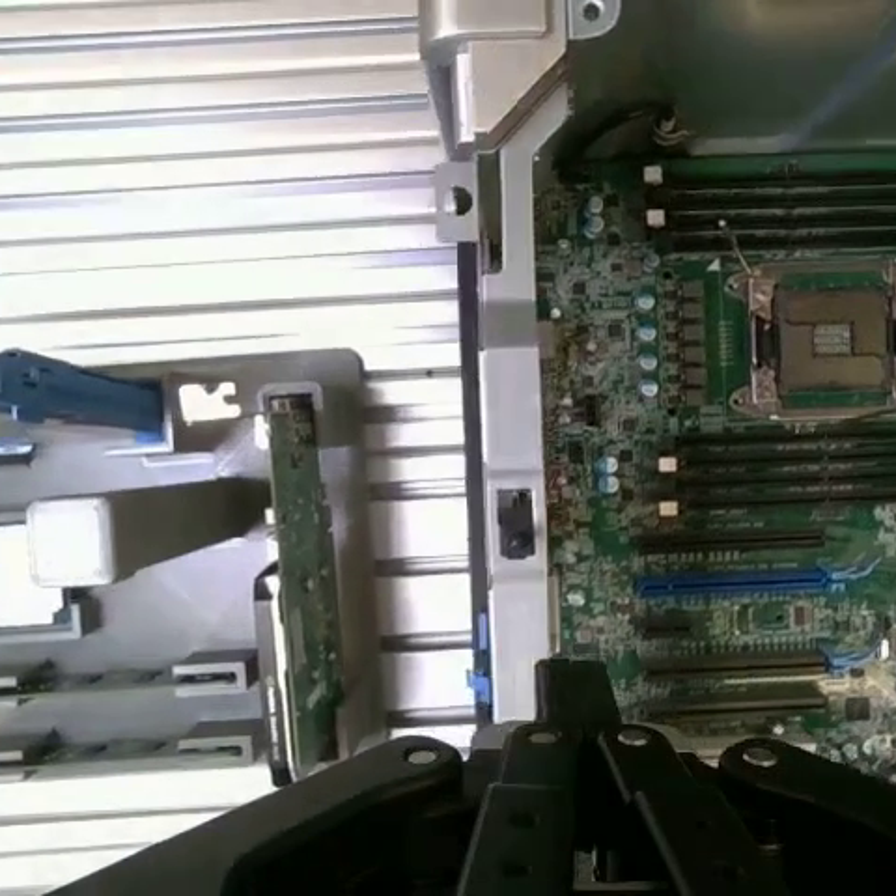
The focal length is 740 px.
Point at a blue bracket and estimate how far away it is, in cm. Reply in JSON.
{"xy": [28, 387], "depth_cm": 24.6}
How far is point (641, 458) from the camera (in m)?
0.358
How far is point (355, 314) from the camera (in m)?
0.378
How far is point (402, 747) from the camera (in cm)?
10.3
